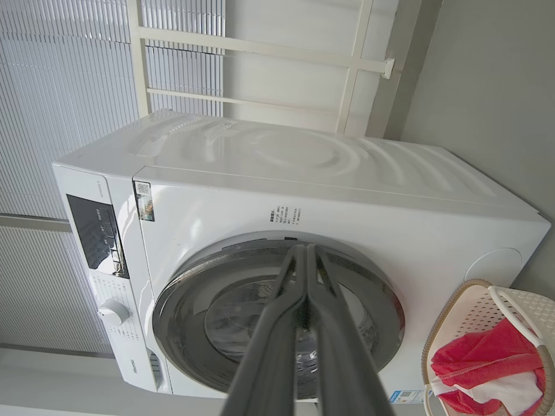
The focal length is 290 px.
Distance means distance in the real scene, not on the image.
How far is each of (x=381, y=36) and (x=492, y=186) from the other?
987mm

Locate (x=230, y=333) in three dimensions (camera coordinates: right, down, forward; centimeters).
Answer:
(-10.0, 26.6, 59.0)

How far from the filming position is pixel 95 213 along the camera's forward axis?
18.03 inches

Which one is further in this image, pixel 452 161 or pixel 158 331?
pixel 452 161

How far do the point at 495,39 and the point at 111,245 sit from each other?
965mm

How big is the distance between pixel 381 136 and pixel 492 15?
21.54 inches

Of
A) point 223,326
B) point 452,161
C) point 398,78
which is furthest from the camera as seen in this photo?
point 398,78

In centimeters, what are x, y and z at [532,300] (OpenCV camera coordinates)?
(40.6, 14.7, 40.7)

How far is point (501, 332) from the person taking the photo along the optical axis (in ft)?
1.455

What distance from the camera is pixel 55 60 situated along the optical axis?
4.483 feet

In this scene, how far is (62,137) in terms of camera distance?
4.995 ft

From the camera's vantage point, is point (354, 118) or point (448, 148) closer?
point (448, 148)

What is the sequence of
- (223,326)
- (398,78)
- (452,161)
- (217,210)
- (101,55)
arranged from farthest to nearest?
1. (101,55)
2. (398,78)
3. (452,161)
4. (223,326)
5. (217,210)

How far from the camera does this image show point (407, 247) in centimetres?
46.6

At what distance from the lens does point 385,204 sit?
0.436 meters

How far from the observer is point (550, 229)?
46.4 centimetres

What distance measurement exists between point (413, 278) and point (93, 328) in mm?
2459

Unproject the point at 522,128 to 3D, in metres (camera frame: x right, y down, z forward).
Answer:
(0.511, -0.168, 0.562)

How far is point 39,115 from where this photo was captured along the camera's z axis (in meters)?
1.477

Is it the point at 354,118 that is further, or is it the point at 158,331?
the point at 354,118

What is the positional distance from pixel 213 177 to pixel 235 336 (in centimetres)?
35.1

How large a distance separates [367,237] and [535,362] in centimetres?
32.5

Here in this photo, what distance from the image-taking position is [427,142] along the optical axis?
37.58 inches
